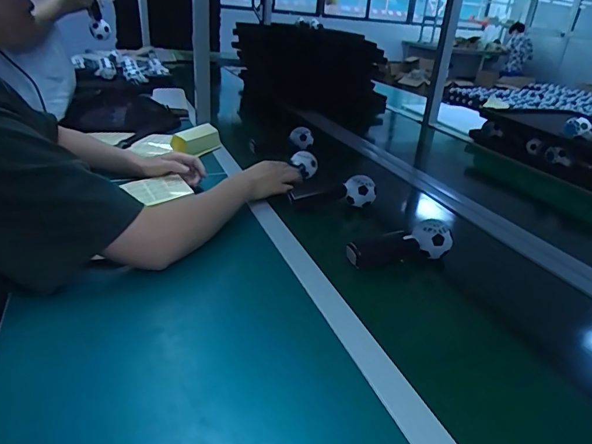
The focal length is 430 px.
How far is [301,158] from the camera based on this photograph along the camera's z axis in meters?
0.951

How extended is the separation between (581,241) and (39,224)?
1.265 meters

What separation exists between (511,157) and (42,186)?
3.945 feet

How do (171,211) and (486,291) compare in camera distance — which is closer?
(171,211)

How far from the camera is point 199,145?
1059 millimetres

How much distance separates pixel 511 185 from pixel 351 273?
2.855 feet

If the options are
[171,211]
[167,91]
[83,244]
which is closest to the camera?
[83,244]

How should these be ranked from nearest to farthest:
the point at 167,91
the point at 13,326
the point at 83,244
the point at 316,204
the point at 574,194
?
the point at 13,326 → the point at 83,244 → the point at 316,204 → the point at 574,194 → the point at 167,91

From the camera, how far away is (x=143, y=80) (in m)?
1.710

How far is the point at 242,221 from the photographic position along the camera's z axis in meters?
0.709

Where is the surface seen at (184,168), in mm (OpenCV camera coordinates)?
(-213, -102, 830)

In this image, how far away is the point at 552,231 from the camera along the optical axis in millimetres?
1187

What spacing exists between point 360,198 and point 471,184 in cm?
76.8

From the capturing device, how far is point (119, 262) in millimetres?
573

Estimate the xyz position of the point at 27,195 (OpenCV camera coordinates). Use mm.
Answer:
(-302, -29, 494)

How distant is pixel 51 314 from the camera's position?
498mm

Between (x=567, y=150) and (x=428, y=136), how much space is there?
1.667 ft

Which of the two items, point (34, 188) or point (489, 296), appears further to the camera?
point (489, 296)

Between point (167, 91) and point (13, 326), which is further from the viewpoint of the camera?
point (167, 91)

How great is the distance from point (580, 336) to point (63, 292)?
0.865 metres

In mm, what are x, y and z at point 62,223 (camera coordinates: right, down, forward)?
(-278, 1, 521)

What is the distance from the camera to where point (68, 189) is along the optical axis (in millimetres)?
508

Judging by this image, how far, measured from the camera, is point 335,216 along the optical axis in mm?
836
